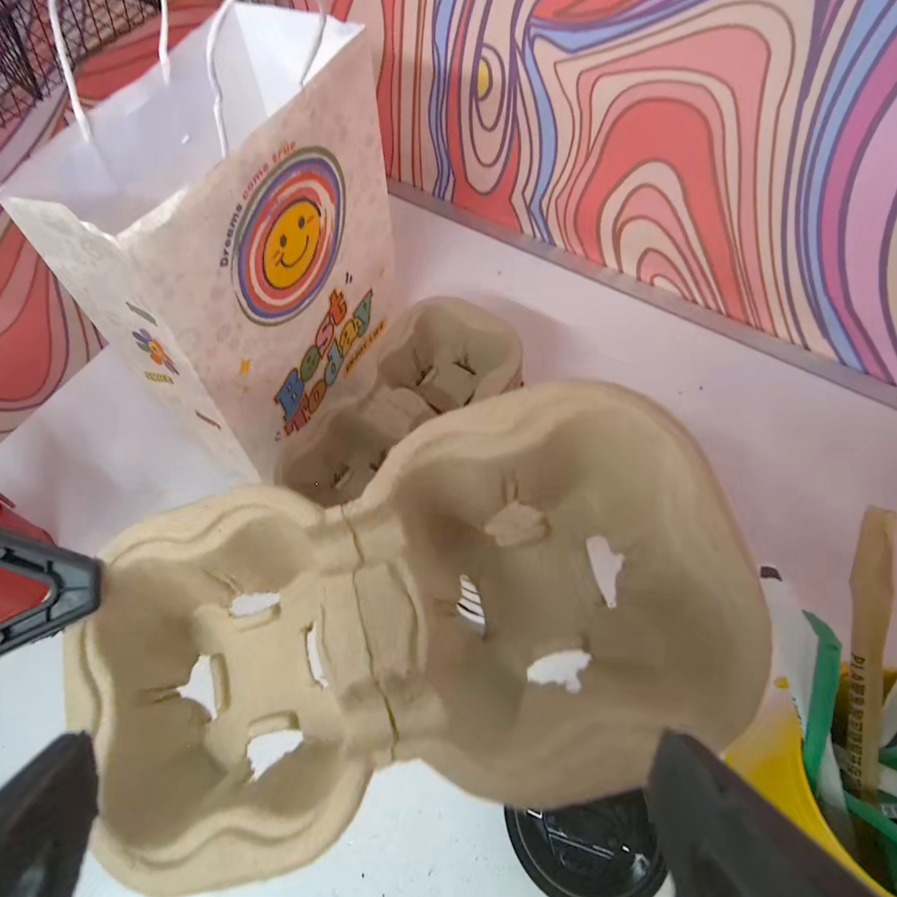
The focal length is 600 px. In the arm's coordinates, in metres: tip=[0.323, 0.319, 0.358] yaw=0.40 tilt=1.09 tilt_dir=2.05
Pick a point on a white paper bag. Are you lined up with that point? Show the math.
White paper bag: pixel (218, 255)
Spot straight below the gripper: (453, 859)
Gap right in the image ~ -0.113 m
Gap up in the image ~ 0.272 m
Image right, in the arm's axes = (cos(yaw), sin(yaw)) = (cos(0.40), sin(0.40)) = (0.921, 0.389)
Image up, in the arm's axes = (-sin(yaw), cos(yaw)) = (-0.389, 0.921)
Move = gap right * image right + gap up * image up = -0.113 * (0.921, 0.389) + 0.272 * (-0.389, 0.921) = (-0.210, 0.207) m
Target = tip + move = (0.323, 0.319) + (-0.210, 0.207) = (0.113, 0.526) m
Distance to move = sqrt((-0.210)**2 + 0.207**2) = 0.295 m
Lined up (within 0.02 m)? 0.295 >= 0.02, so no
